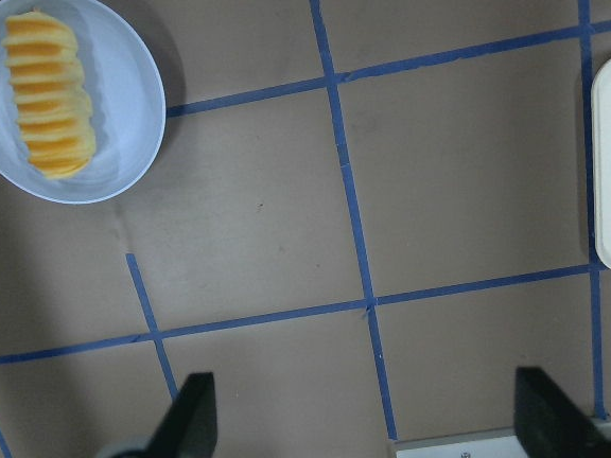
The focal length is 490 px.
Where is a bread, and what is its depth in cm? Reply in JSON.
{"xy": [53, 103], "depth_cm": 44.4}
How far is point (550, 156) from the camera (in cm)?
48.6
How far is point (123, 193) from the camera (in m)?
0.512
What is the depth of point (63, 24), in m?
0.442
